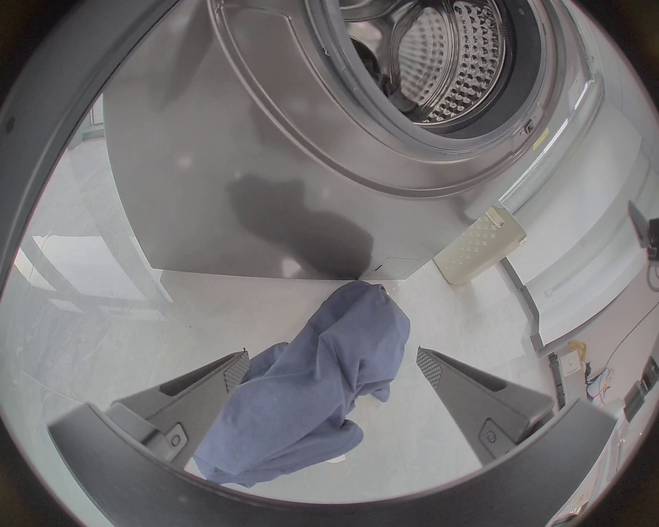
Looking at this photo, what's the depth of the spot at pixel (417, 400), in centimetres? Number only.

31.1

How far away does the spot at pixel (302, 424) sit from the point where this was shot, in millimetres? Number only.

156

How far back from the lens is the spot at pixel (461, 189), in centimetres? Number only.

23.7

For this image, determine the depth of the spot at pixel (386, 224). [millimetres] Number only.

271

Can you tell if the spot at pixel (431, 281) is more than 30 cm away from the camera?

yep

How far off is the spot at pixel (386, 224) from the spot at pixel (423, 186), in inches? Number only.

3.2

